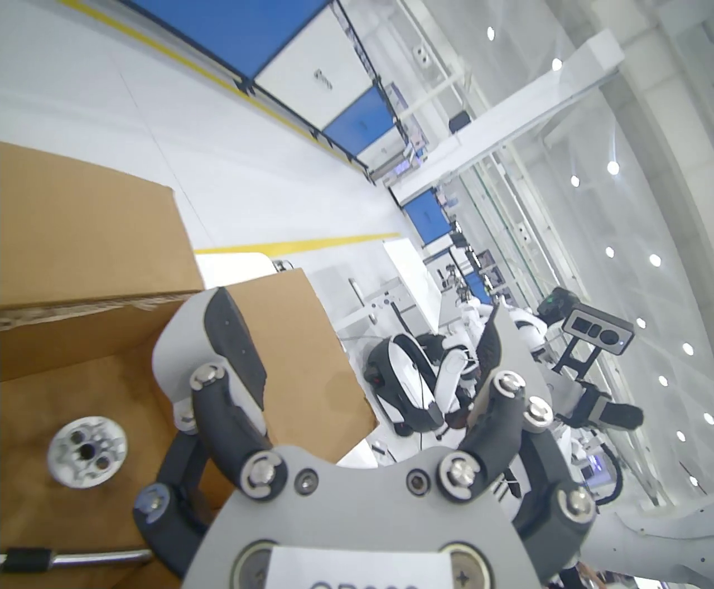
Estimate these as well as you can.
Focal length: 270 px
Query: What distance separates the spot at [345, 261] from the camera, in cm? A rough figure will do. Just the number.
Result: 273
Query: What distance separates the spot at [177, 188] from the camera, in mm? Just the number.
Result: 1279
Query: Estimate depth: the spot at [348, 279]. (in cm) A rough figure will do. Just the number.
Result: 255
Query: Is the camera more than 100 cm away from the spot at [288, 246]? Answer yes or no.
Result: yes
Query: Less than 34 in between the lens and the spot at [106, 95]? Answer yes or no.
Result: no
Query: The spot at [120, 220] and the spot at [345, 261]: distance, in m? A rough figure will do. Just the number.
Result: 2.52
